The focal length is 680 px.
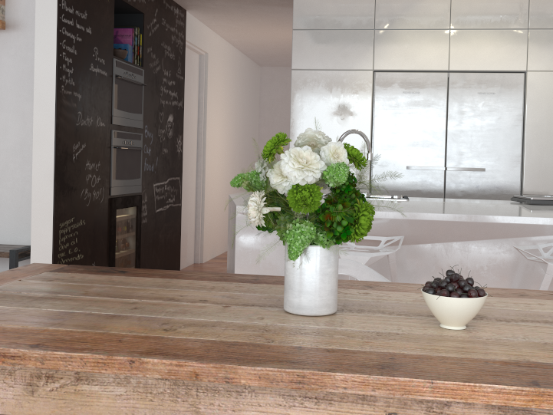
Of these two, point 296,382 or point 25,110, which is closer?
point 296,382

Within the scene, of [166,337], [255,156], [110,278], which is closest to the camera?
[166,337]

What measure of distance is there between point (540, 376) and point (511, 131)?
414 centimetres

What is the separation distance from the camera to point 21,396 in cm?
134

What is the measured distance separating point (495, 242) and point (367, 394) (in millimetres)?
2300

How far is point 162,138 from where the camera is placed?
5.84 metres

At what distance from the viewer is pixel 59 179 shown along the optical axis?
161 inches

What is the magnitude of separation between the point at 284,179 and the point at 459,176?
12.5ft

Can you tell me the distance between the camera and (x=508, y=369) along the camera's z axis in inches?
48.3

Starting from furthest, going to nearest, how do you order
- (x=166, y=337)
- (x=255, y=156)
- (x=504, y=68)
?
(x=255, y=156) > (x=504, y=68) > (x=166, y=337)

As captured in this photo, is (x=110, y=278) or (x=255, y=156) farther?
(x=255, y=156)

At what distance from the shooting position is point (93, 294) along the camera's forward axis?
181cm

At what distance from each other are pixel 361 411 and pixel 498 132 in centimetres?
420

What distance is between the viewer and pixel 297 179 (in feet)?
5.06

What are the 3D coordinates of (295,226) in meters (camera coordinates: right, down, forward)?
(0.04, 0.04, 1.57)

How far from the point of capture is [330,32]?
519 centimetres

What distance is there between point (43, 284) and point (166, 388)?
0.79 meters

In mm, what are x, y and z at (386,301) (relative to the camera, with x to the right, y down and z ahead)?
(292, 248, 1817)

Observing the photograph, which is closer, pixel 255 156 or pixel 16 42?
pixel 16 42

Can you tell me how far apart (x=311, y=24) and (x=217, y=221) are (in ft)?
10.5

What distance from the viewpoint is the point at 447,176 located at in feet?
16.8

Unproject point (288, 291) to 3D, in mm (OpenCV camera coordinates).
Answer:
(28, 201, 1633)

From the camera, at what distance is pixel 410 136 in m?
5.15
